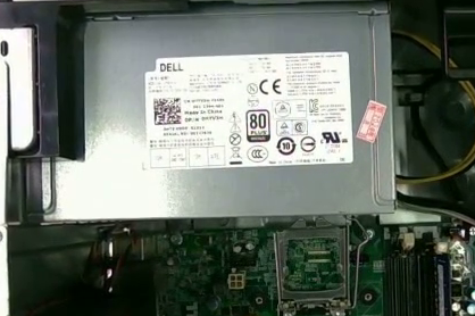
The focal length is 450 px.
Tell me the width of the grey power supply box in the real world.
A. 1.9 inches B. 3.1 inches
B
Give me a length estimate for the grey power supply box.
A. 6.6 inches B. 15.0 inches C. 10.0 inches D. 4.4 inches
D
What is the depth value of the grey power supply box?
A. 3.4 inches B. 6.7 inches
B
